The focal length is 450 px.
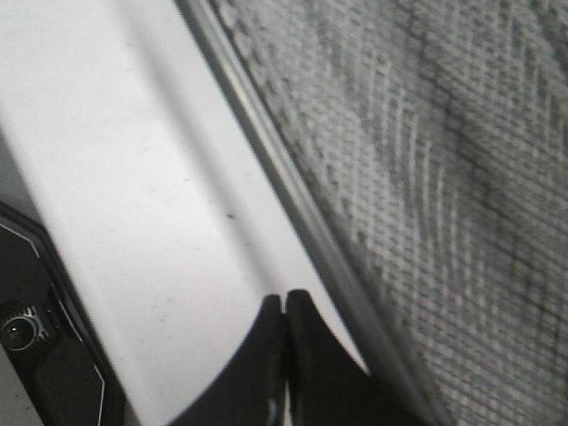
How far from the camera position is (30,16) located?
0.178 meters

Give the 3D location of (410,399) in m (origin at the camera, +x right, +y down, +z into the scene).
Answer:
(0.050, 0.074, 0.183)

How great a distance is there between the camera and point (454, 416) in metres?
0.188

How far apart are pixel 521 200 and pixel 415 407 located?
0.312ft

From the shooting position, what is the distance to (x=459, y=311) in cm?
19.0

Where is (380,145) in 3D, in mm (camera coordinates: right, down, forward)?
(40, -28, 188)

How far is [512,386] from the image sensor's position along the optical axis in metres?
0.193

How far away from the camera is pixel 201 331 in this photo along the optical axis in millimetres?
178

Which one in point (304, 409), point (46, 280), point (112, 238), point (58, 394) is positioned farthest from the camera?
point (46, 280)

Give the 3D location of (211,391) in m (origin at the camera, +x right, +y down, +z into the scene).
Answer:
(-0.012, 0.028, 0.073)

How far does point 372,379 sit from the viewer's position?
75 millimetres

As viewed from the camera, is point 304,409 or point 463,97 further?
point 463,97

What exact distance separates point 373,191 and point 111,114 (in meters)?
0.110

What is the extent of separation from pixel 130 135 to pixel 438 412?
0.541ft

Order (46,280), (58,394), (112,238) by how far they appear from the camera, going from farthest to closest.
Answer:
(46,280) > (58,394) > (112,238)

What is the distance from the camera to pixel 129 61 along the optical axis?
18.2 centimetres

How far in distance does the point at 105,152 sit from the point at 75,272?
4.7 cm

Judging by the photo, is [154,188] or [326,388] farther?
[154,188]

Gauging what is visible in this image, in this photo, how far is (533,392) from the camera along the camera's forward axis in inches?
7.63

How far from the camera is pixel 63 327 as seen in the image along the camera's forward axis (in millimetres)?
771

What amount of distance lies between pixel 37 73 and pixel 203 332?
0.389ft

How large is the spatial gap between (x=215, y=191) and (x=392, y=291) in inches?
3.27

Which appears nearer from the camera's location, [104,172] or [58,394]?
[104,172]
